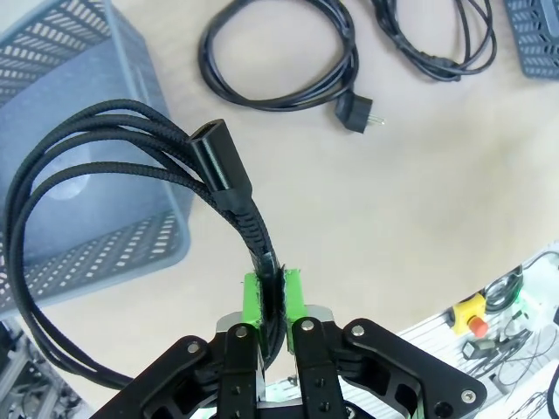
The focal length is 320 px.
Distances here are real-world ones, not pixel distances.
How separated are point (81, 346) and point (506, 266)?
0.69 m

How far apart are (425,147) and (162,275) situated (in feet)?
1.16

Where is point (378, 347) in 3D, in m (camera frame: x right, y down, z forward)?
(0.031, 0.043, 0.093)

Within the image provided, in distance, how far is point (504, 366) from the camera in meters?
0.76

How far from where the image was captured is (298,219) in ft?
1.18

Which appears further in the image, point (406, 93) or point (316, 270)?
point (316, 270)

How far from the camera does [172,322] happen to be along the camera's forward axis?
15.12 inches

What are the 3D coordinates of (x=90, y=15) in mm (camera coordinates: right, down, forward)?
(-162, -169, 195)

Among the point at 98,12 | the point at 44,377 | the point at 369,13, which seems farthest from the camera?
the point at 44,377

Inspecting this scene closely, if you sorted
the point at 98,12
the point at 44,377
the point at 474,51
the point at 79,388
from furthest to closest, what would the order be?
the point at 44,377
the point at 79,388
the point at 474,51
the point at 98,12

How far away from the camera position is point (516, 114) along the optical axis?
0.35 metres

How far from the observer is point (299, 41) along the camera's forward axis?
29.5cm

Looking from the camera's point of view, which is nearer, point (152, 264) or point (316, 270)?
point (152, 264)

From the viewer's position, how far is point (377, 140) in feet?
1.12

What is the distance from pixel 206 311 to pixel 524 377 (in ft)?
3.65

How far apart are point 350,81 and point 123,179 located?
26.1 centimetres

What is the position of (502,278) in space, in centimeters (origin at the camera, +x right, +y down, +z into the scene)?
(53.0, 15.4, 61.9)

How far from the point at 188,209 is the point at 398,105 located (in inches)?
9.99

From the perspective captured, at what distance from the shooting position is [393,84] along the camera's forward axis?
1.053 ft

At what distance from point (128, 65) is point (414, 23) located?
308 mm

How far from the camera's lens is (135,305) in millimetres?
370

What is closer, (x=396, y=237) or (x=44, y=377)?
(x=396, y=237)

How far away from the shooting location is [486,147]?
14.21 inches
